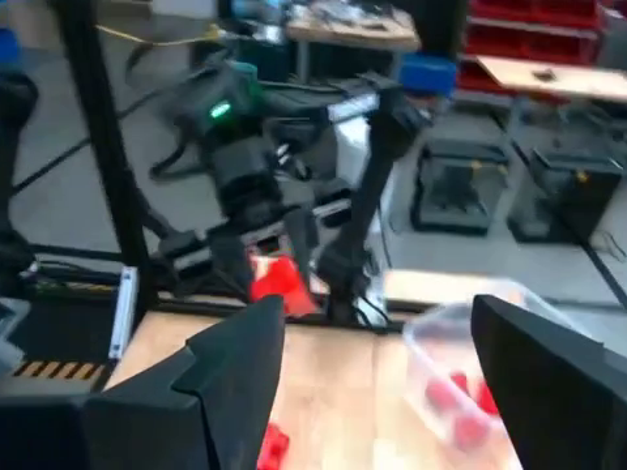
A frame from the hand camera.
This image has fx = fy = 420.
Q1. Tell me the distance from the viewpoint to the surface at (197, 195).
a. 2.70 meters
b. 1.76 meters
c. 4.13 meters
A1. a.

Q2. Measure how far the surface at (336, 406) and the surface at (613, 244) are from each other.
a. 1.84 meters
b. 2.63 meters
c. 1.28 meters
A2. b.

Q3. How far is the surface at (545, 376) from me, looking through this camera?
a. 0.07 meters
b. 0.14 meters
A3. a.

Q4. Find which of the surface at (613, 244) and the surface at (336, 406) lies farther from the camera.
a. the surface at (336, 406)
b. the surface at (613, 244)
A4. b.

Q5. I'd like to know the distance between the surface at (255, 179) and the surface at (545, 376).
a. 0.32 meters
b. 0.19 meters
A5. a.

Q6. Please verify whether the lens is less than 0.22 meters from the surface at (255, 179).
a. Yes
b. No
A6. b.

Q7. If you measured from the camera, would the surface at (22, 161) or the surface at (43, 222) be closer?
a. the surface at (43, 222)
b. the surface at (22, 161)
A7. a.

